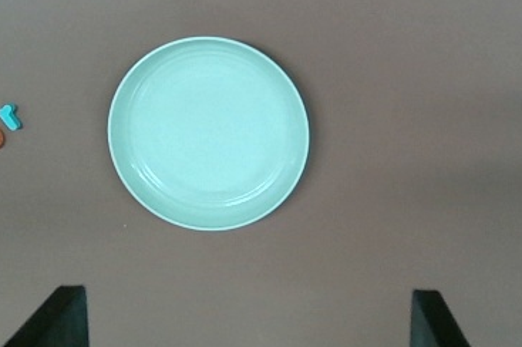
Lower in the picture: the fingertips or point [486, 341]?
point [486, 341]
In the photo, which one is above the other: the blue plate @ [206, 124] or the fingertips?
the blue plate @ [206, 124]
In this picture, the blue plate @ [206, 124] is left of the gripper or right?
left
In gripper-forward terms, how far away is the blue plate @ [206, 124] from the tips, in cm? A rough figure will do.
40 cm
